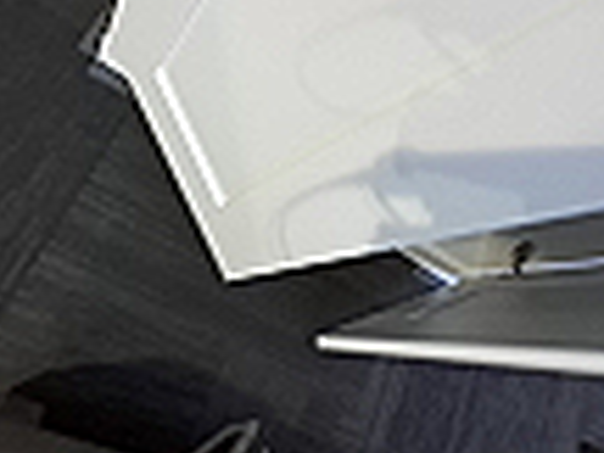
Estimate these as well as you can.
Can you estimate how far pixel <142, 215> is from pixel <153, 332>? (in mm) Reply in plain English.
Somewhere around 180 mm.
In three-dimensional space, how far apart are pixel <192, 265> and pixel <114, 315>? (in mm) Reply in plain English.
Just about 138 mm.
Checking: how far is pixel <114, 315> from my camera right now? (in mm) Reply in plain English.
Roughly 739 mm from the viewpoint.
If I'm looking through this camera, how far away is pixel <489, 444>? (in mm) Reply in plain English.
Roughly 1055 mm.
